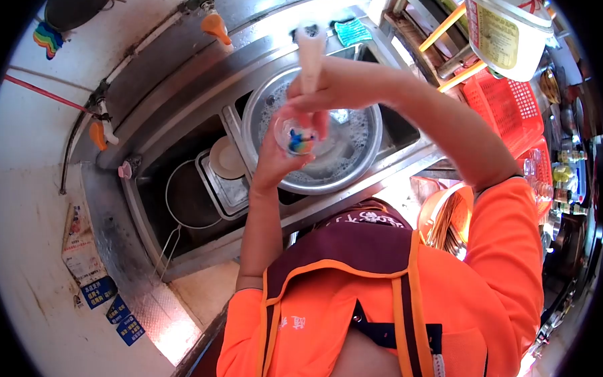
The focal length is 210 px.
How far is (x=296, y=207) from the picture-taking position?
50.3cm

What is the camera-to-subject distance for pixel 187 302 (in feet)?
1.997

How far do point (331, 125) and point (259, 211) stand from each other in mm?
315

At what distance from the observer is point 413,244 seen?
0.709 feet

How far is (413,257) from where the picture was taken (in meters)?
0.191

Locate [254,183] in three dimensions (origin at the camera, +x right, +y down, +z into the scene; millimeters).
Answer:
(-79, -8, 345)

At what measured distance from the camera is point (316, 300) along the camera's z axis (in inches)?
8.41

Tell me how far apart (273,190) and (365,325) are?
25.9 cm

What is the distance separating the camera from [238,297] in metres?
0.289

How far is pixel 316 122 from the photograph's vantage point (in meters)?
0.238

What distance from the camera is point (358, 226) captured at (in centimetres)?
28.3

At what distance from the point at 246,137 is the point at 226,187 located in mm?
239

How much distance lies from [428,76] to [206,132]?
30.65 inches

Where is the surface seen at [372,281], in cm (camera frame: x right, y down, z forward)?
(7.8, 10.1, 20.0)

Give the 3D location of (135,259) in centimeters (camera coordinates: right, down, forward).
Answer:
(-56.3, 23.9, 49.9)

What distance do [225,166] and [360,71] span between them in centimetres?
57.8

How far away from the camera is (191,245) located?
762mm
